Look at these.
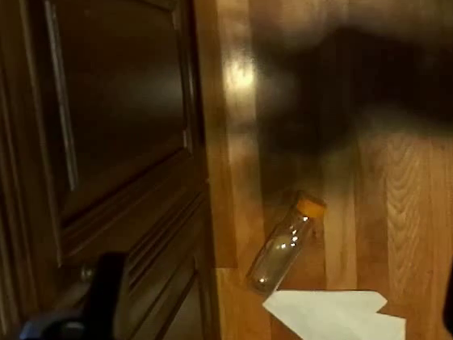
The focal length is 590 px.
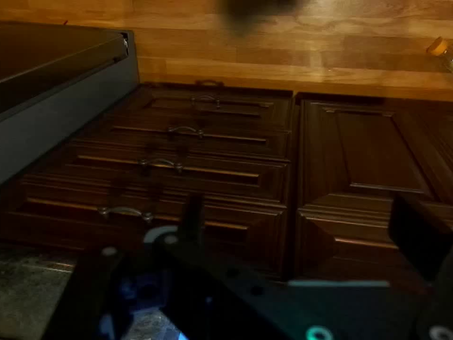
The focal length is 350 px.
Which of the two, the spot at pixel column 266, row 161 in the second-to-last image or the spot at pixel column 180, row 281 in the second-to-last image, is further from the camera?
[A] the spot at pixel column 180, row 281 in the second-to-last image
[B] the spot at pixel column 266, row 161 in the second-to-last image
B
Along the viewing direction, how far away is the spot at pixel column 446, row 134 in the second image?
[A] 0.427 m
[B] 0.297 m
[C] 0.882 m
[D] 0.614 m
C
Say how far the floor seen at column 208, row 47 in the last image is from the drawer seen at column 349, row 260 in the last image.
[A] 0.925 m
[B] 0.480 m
A
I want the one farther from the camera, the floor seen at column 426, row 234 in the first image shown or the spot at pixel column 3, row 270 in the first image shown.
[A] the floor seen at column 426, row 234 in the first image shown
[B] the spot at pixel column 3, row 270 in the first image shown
A
